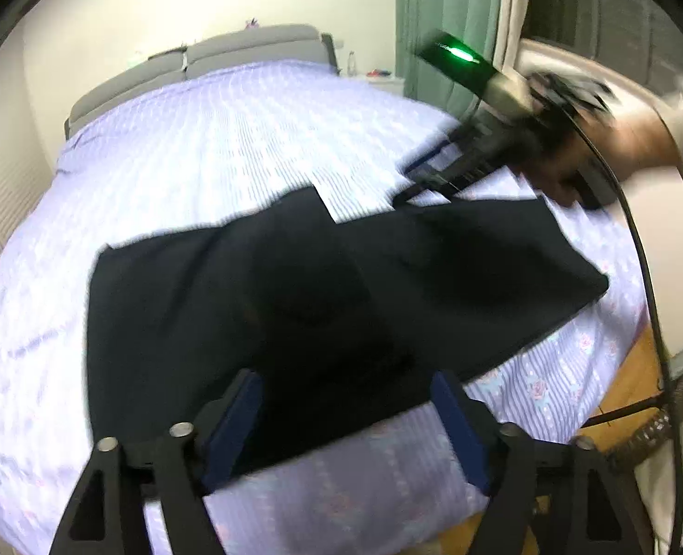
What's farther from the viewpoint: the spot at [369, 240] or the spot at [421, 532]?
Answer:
spot at [369, 240]
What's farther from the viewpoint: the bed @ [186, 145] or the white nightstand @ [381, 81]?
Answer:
white nightstand
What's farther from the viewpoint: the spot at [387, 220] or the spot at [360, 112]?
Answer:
spot at [360, 112]
